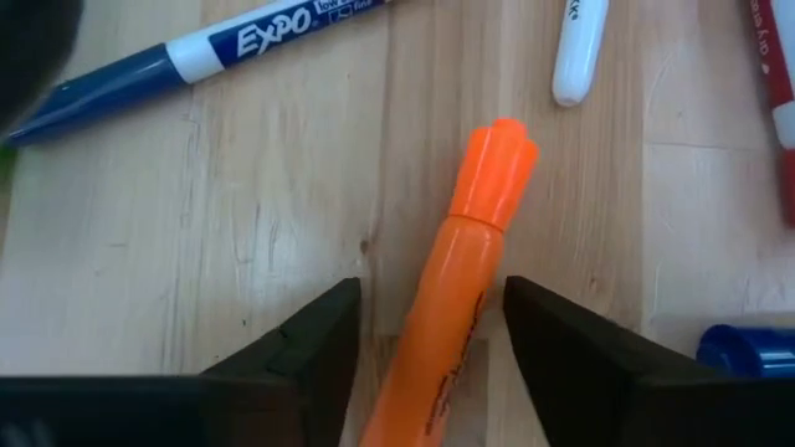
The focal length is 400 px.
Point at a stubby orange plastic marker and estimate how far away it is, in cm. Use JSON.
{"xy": [452, 296], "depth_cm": 9.3}
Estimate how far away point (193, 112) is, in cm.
11.1
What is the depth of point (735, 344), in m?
0.10
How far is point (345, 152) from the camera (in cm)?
11.2
